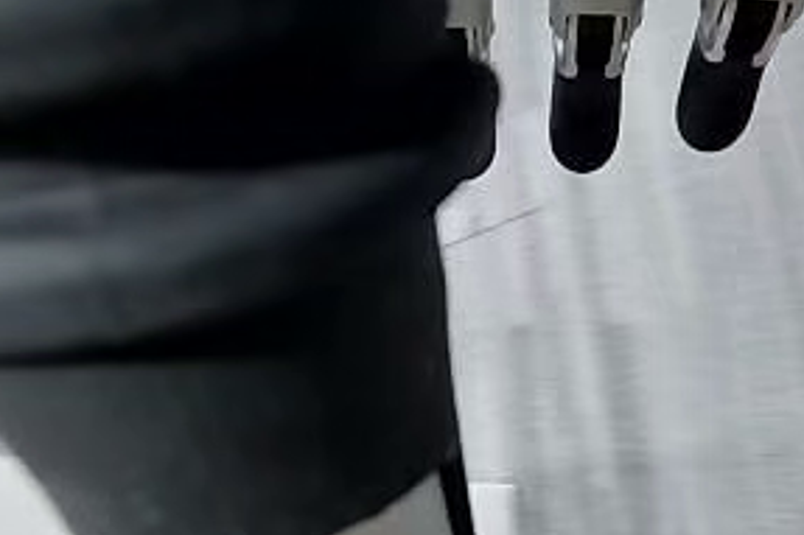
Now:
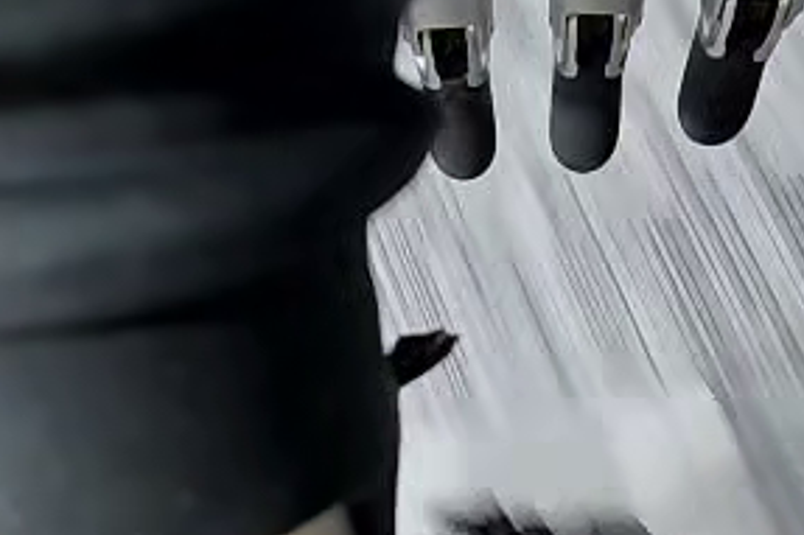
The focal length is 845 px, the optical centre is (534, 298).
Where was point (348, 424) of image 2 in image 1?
on the gripper
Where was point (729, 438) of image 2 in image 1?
[510, 507]
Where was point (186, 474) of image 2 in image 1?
on the gripper
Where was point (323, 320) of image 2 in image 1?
on the gripper
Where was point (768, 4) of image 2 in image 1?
on the gripper
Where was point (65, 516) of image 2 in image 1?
on the gripper
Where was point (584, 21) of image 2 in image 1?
on the gripper
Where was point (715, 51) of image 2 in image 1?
on the gripper
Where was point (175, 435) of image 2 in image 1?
on the gripper
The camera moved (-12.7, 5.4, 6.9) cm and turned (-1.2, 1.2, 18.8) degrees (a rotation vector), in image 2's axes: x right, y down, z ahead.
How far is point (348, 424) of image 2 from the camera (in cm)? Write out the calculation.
Match in image 1: it moves with the camera, so can't triangulate
Estimated depth ≈ 7.0 cm
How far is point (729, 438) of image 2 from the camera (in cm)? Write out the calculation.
Match in image 1: (510, 507)
Lens distortion: small
Without the rotation = (510, 507) rotated by (1.2, -1.2, -18.8) degrees = (558, 488)
Parallax in x = 558 - 729 = -171 px
Pixels from centre = 558 - 534 = 24 px
Depth = (focal length * move right - pixels from centre * move ahead) / parallax = (845 * (-12.7) - 24 * 6.9) / (-171) = (-10731.5 - 165.6) / (-171) = -10897.1 / (-171) = 63.7 cm
